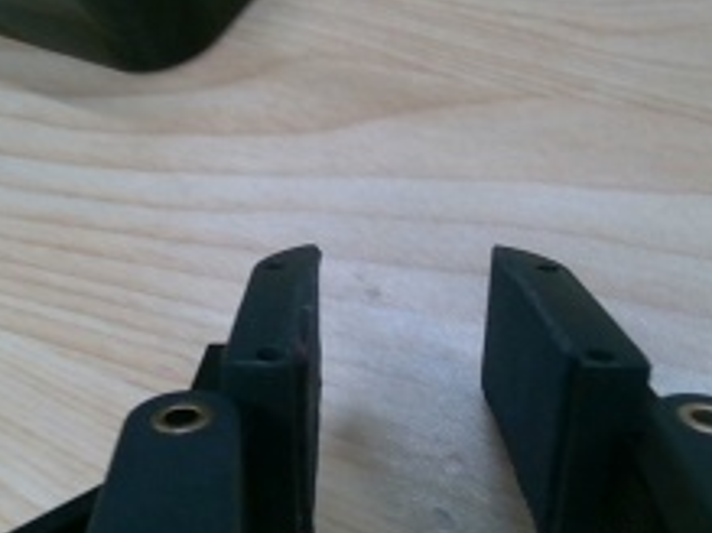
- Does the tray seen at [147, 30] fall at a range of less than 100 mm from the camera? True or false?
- false
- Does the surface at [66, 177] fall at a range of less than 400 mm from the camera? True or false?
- true
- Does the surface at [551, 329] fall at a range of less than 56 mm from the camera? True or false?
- false
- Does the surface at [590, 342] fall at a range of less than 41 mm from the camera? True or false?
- false
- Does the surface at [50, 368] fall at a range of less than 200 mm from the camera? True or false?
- true
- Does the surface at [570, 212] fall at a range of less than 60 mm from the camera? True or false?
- false
